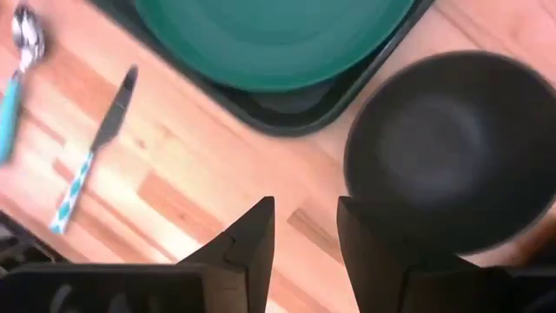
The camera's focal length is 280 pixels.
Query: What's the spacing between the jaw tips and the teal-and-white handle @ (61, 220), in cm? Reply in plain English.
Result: Measured from the fingertips, the teal-and-white handle @ (61, 220) is 36.0 cm away.
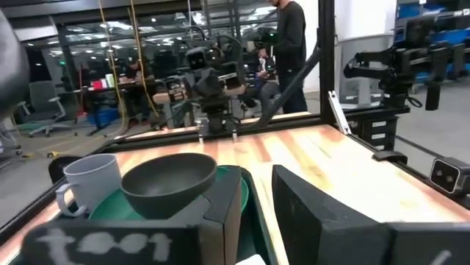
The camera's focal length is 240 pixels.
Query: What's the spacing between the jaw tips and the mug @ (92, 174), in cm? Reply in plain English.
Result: Measured from the fingertips, the mug @ (92, 174) is 40.5 cm away.
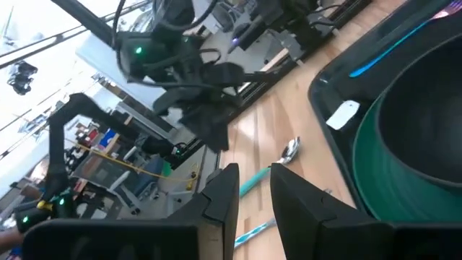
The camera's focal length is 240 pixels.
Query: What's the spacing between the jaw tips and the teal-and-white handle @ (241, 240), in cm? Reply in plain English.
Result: Measured from the fingertips, the teal-and-white handle @ (241, 240) is 32.0 cm away.
